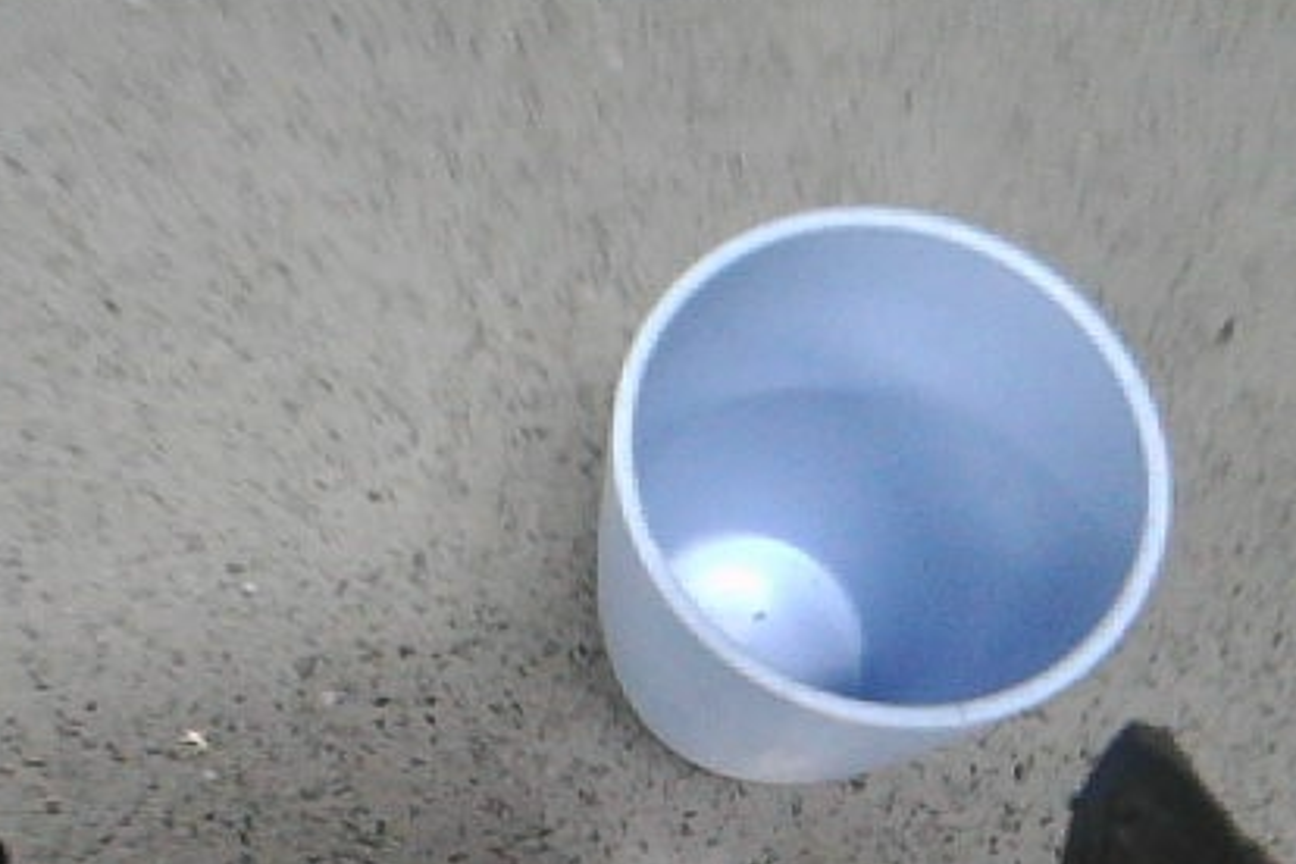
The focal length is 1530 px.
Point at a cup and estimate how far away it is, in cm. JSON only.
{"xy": [890, 496], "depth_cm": 28.8}
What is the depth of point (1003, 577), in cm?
25.9
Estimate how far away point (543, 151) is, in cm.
34.7
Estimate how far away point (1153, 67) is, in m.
0.368
